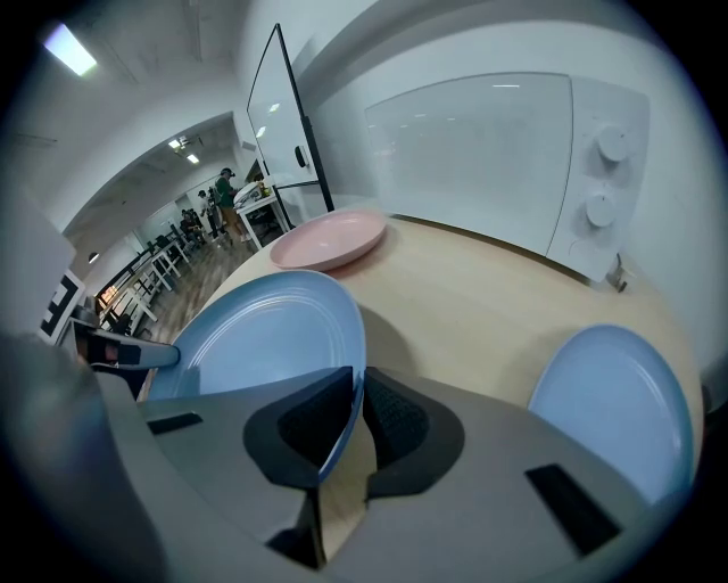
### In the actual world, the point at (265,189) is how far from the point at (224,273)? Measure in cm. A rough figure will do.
Approx. 151 cm.

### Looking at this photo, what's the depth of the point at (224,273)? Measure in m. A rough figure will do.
Approx. 2.39 m.

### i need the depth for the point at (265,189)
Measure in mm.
Approx. 1972 mm.

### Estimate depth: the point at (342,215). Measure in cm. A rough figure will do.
Approx. 43 cm.

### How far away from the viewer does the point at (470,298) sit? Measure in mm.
Approx. 186 mm.

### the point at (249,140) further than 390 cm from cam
No.

